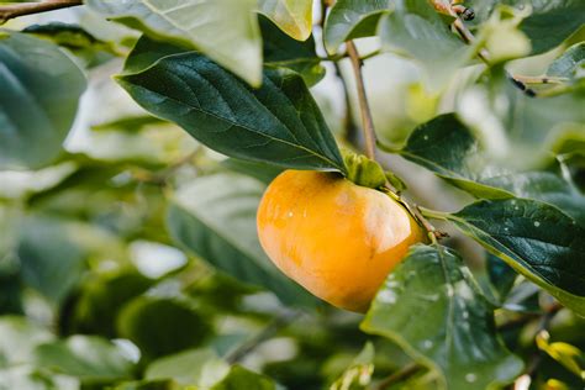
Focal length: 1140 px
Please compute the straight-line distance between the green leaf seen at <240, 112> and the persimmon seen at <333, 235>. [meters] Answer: 0.074m
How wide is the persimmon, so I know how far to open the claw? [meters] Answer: 0.062m
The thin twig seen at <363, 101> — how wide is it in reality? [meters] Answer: 0.004m
